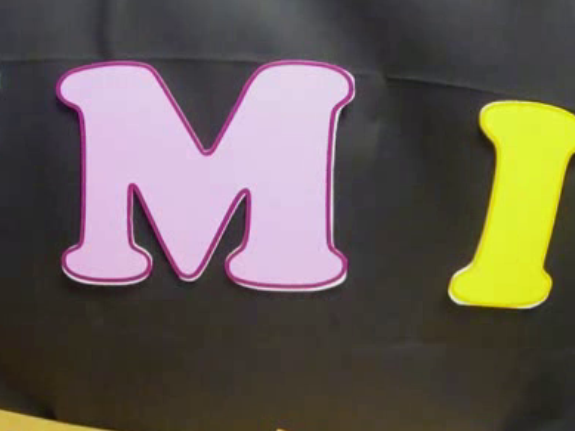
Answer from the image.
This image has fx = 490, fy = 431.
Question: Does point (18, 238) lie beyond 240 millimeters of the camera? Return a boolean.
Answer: True

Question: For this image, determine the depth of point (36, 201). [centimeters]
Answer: 53.4 centimeters

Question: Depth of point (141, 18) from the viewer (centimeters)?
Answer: 52.2 centimeters

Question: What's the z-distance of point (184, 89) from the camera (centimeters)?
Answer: 53.6 centimeters

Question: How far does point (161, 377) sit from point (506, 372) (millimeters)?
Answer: 517 millimeters

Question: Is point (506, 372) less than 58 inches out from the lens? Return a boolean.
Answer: True

